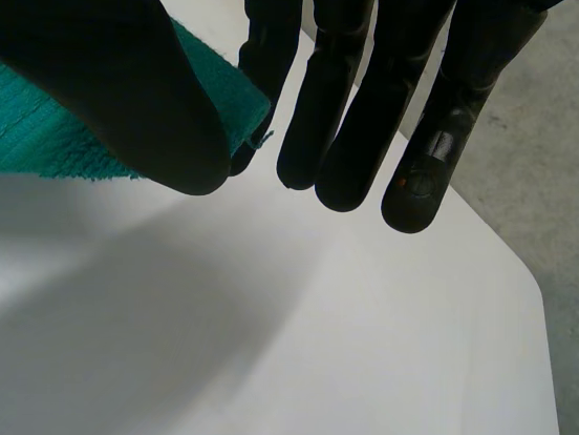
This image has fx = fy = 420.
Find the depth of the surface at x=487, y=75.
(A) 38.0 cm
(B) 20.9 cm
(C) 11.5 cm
(C)
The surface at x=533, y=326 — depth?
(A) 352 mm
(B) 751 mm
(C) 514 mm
(C)
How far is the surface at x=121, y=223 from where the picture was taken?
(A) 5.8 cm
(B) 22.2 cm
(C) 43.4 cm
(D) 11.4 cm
(B)
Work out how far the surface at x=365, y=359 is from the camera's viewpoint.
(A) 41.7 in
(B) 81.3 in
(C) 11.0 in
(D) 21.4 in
(C)
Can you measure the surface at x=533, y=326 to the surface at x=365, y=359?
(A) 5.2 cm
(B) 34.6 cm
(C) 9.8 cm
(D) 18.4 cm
(B)
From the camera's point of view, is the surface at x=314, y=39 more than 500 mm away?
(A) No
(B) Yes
(B)
